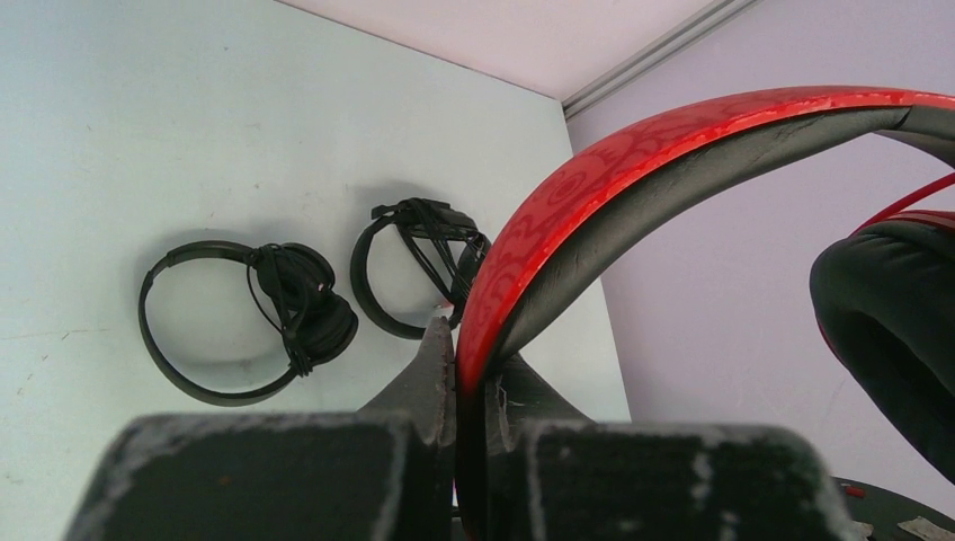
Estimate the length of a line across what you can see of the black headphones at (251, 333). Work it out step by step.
Actual size ≈ 15.6 cm
Endpoints: (205, 241), (280, 389)
Size in pixels = √((280 - 205)² + (389 - 241)²) = 166 px
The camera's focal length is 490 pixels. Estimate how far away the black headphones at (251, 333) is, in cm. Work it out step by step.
Depth = focal length · actual size / size in pixels = 490 · 15.6 / 166 = 46.0 cm
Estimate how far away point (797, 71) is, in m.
0.686
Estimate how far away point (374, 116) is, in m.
0.640
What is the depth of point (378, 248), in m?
0.593
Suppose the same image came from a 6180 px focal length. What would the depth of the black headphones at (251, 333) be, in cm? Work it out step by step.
Depth = focal length · actual size / size in pixels = 6180 · 15.6 / 166 = 580.8 cm
